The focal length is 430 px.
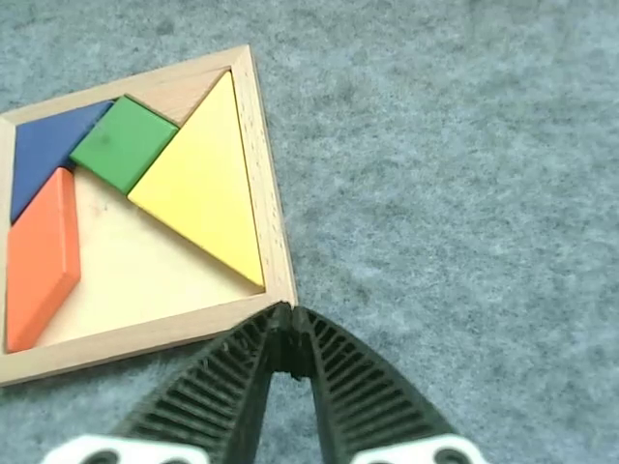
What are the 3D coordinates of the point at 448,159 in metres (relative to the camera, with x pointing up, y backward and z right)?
(0.028, -0.167, 0.049)

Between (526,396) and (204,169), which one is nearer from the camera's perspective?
(526,396)

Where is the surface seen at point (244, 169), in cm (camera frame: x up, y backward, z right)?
(2.4, -16.8, -3.0)

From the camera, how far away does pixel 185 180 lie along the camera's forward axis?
17.0 cm

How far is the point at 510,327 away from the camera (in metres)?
0.144

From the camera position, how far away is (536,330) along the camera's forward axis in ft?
0.468

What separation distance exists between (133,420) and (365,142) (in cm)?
12.8

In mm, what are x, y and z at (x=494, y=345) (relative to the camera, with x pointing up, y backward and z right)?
(-37, -143, 57)

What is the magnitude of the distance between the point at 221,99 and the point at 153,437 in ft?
0.452

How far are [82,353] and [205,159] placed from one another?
0.273 ft

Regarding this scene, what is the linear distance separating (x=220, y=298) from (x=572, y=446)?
0.122 meters

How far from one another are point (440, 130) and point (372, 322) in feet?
0.261

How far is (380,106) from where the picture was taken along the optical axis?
0.587ft

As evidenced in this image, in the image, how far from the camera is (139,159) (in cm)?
17.5

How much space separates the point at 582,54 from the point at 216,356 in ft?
0.583

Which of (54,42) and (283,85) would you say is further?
(54,42)

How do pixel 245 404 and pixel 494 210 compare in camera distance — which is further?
pixel 494 210

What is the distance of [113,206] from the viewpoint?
0.180 metres

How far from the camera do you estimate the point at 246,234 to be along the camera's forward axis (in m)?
0.159

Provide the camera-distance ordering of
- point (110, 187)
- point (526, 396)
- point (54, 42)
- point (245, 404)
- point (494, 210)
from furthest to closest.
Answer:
point (54, 42), point (110, 187), point (494, 210), point (526, 396), point (245, 404)

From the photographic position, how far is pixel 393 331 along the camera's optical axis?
14.9 cm

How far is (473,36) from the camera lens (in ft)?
0.603

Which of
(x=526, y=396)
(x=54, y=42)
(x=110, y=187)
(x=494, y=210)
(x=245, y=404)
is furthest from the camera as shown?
(x=54, y=42)
